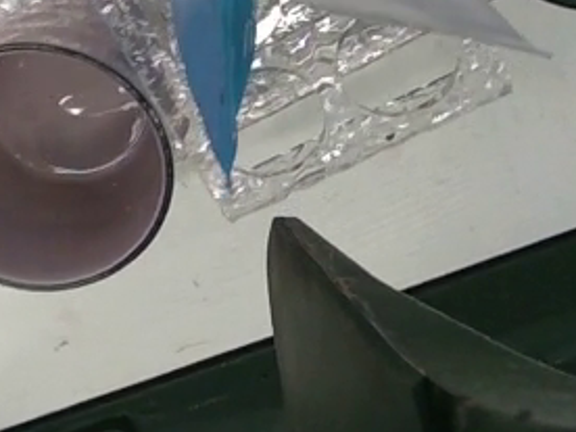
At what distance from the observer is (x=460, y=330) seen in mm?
97

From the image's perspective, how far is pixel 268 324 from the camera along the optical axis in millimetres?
404

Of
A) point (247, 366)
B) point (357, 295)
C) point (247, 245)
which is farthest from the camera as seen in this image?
point (247, 366)

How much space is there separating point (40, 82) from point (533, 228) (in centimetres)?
22.6

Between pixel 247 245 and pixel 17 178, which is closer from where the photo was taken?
pixel 17 178

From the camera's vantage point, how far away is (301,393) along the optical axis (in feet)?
0.40

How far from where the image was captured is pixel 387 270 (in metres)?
0.40

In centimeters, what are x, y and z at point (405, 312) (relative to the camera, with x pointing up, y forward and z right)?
(-1.1, 10.3, 1.3)

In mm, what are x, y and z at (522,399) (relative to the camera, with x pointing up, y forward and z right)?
(-15, 75, 19)

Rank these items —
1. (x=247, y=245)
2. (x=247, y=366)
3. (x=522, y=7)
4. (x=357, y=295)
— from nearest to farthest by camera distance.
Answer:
(x=357, y=295) < (x=522, y=7) < (x=247, y=245) < (x=247, y=366)

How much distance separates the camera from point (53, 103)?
1.080ft

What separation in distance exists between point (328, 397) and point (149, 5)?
0.532 feet

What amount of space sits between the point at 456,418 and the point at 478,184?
31.9 cm

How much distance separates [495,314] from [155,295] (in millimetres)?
159

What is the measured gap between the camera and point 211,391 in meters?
0.42

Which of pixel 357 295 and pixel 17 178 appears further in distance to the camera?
pixel 17 178

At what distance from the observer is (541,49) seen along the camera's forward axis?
0.35m

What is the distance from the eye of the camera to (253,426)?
1.412ft

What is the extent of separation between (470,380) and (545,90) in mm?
300

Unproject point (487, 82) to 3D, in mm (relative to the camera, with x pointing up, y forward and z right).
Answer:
(55, 350, 80)

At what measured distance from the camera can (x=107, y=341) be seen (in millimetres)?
400

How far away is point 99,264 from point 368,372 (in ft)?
0.66
